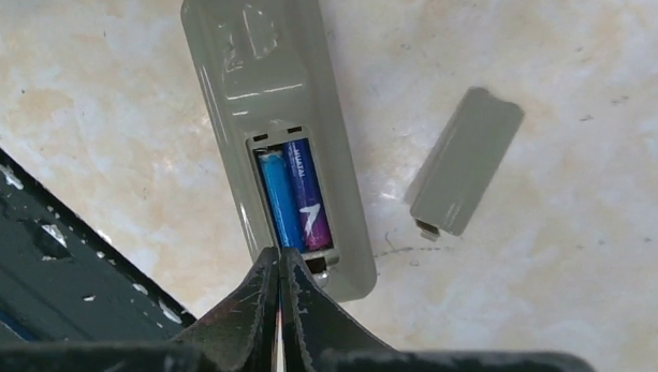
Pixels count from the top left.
In the real scene, point (273, 239) and point (587, 308) are separated by 14.5 centimeters, point to point.
Given point (587, 308) and point (222, 309), the farther one from the lens is point (587, 308).
Between point (479, 38) and point (547, 338), the one closer to the camera is point (479, 38).
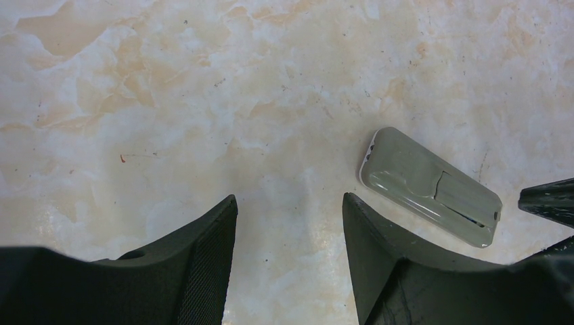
In the real scene, point (298, 261) and point (186, 56) are separated by 15.6 centimeters, point to point.
Given point (378, 282) and point (51, 135), the farther one from the lens is point (51, 135).
